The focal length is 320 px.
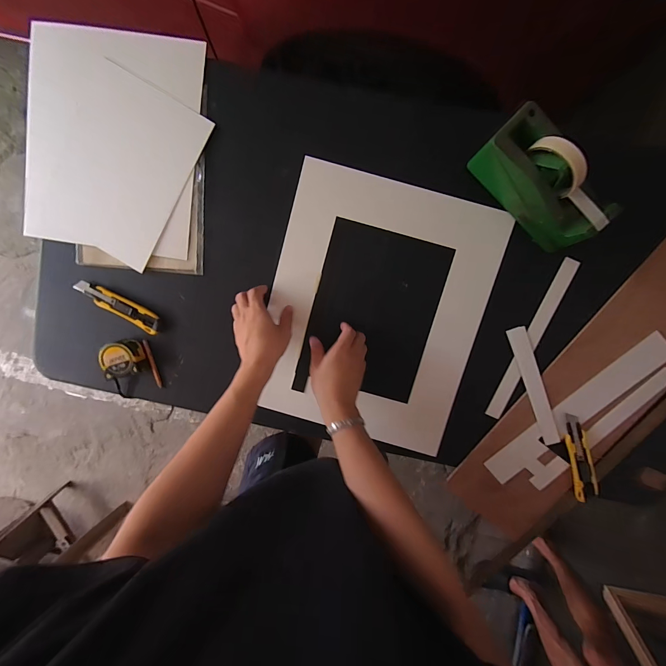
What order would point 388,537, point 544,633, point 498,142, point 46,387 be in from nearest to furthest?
point 388,537, point 498,142, point 544,633, point 46,387

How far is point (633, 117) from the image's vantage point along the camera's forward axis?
3.461ft

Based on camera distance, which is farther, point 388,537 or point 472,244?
point 472,244

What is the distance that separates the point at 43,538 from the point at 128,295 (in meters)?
1.340

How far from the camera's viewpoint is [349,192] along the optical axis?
62.0 centimetres

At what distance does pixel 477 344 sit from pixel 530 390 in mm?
124

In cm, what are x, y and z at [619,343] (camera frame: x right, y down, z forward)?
(49.8, 1.8, 55.6)

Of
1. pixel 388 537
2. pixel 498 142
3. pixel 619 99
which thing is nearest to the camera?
pixel 388 537

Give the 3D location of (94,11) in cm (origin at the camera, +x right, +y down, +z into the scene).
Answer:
(-102.9, -138.7, 138.0)

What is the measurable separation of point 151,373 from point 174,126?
1.430ft

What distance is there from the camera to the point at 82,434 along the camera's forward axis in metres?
1.423

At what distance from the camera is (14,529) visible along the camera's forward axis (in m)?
1.250

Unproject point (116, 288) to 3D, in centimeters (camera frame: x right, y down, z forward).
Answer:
(-39.2, -8.1, 58.0)

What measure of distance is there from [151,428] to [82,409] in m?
0.316

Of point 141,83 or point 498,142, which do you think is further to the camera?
point 141,83

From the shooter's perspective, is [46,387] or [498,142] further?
[46,387]

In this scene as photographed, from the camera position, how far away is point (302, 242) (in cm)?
63.7

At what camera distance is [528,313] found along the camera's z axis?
0.556m

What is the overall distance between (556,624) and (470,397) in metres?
1.292

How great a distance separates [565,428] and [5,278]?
203.3 cm

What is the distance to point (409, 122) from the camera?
58.1 cm

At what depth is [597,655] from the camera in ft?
2.915

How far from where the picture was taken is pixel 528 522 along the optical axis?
60.9 centimetres
